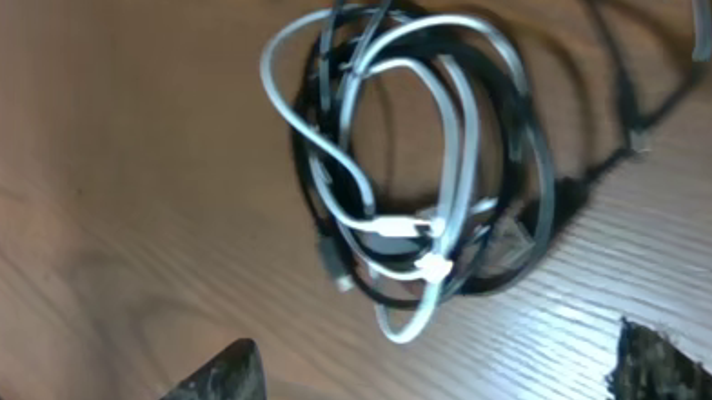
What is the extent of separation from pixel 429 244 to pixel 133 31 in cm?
25.9

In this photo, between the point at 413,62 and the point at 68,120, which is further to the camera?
the point at 68,120

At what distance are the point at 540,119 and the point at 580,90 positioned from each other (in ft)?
0.061

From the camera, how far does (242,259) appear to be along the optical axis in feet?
1.116

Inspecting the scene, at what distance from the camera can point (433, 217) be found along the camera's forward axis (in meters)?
0.247

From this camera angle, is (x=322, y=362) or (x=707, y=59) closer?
(x=707, y=59)

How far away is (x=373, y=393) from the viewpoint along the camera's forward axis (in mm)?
286

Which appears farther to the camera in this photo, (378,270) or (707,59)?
(378,270)

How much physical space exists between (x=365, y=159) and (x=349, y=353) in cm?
9.6

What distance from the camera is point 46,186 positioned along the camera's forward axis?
48.6cm

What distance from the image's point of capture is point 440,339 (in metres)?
0.258

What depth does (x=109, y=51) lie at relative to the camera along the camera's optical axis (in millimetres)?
412

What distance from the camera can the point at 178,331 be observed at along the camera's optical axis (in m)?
0.387

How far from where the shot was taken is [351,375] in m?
0.294

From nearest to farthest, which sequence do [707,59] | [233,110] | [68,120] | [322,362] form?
[707,59], [322,362], [233,110], [68,120]

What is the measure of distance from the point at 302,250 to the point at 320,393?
0.074m

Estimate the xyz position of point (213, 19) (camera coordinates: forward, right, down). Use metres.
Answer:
(0.339, -0.079, -0.102)

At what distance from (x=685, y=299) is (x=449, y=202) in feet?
0.311

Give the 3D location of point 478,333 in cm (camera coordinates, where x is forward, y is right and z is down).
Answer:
(24.5, 5.2, 5.6)

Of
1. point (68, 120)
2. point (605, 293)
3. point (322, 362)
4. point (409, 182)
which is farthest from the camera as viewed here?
point (68, 120)

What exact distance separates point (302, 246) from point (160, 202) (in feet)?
0.410

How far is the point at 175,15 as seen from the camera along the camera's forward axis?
0.363m

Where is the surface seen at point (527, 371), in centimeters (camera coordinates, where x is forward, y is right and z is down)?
(23.2, 6.9, 6.9)
